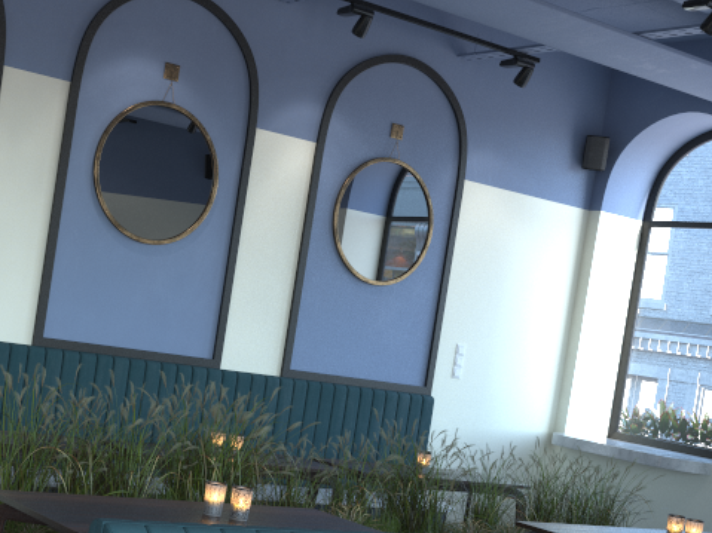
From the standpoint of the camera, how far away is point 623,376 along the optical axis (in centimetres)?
1033

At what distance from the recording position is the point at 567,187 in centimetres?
1007

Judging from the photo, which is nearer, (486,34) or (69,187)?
(69,187)

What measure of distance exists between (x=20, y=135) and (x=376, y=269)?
8.91 feet

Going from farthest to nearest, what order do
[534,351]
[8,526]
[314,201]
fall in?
[534,351] → [314,201] → [8,526]

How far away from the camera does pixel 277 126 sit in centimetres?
842

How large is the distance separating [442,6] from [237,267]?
2.01 metres

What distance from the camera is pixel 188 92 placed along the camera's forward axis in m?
8.00

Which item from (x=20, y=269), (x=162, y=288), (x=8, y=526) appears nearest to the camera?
(x=8, y=526)

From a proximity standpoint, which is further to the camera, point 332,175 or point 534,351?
point 534,351

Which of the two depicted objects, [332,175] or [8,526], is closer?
[8,526]

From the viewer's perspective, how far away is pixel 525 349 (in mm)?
9904

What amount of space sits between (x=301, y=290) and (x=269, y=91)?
1.28m

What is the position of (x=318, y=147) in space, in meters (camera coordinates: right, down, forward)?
(-0.25, -0.76, 8.60)

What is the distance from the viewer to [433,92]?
30.2 ft

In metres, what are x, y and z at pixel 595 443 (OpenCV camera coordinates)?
(1.66, 1.24, 9.43)

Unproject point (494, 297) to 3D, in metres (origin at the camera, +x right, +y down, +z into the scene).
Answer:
(0.98, 0.23, 9.67)

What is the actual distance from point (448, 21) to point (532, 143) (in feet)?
3.82

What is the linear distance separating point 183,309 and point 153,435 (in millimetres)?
800

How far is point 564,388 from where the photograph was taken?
10129mm

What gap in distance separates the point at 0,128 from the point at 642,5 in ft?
14.2

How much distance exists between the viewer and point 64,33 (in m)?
7.48

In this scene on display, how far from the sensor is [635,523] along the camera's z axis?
9.43 metres
